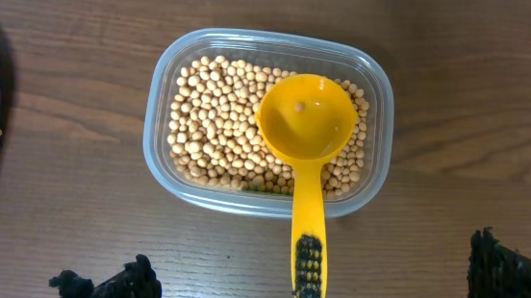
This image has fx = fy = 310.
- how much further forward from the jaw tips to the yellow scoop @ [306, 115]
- 15 cm.
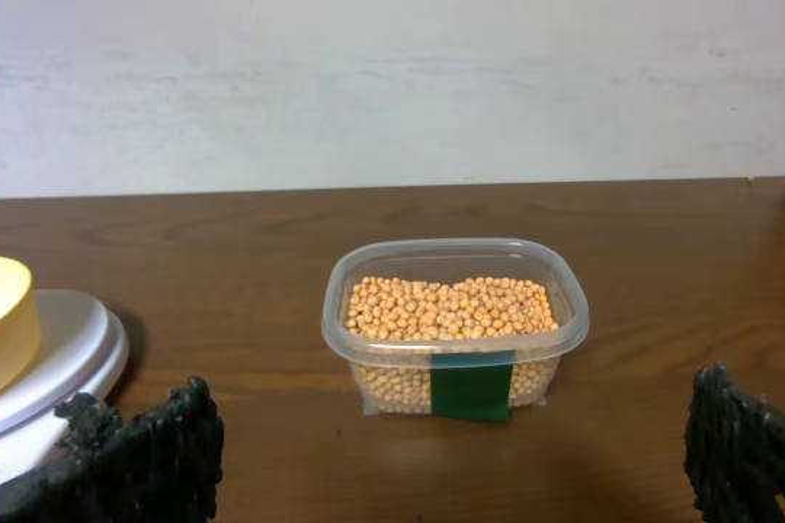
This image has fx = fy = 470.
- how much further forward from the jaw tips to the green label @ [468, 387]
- 15 cm.
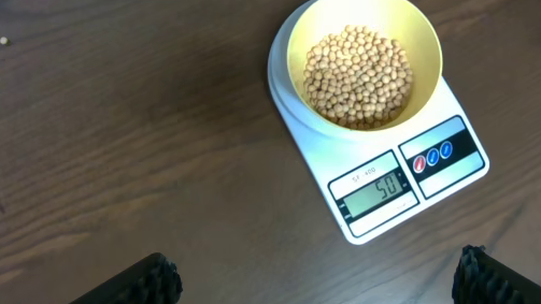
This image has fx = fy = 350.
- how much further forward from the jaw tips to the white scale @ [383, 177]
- 20 cm.
